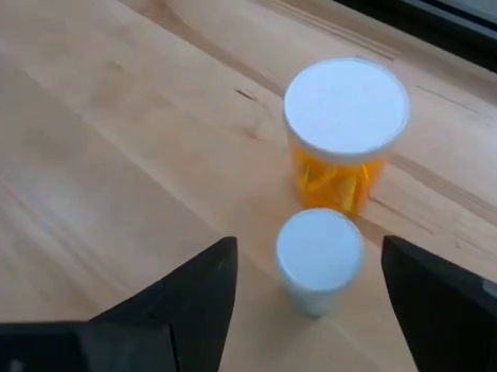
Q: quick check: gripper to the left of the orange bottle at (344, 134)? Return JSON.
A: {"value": true}
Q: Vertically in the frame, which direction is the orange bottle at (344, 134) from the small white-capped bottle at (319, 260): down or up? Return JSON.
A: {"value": "up"}
